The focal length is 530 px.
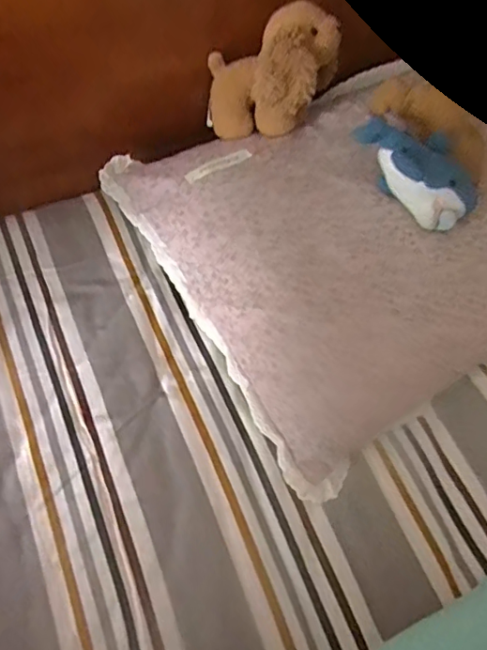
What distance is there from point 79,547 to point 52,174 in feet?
1.613

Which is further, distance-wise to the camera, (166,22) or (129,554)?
(166,22)

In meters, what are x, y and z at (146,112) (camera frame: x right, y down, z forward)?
(-0.133, -0.292, 0.730)

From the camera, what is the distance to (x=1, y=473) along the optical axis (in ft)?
1.739

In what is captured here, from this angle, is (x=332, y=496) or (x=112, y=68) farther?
(x=112, y=68)

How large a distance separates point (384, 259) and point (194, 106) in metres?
0.345

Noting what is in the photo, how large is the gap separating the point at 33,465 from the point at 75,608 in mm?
144

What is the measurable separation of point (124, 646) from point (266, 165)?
20.92 inches

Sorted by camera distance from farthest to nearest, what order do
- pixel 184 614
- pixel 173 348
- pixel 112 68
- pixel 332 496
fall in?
pixel 112 68, pixel 173 348, pixel 332 496, pixel 184 614

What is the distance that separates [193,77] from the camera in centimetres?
70.8

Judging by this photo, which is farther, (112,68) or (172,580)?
(112,68)

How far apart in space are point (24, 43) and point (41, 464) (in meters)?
0.486

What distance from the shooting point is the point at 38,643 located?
0.457m

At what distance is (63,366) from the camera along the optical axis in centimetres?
60.1

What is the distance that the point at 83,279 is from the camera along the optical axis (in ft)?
2.160

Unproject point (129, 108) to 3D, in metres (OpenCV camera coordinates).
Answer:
(-0.155, -0.294, 0.722)

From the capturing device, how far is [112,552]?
502 millimetres

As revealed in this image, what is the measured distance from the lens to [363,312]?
56.8 centimetres

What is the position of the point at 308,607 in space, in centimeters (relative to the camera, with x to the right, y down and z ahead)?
(6.0, 26.2, 48.6)

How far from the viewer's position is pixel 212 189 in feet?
2.073

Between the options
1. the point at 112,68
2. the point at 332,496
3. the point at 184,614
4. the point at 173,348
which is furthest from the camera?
the point at 112,68

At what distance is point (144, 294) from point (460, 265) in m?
0.376

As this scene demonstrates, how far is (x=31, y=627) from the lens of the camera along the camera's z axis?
0.463 meters
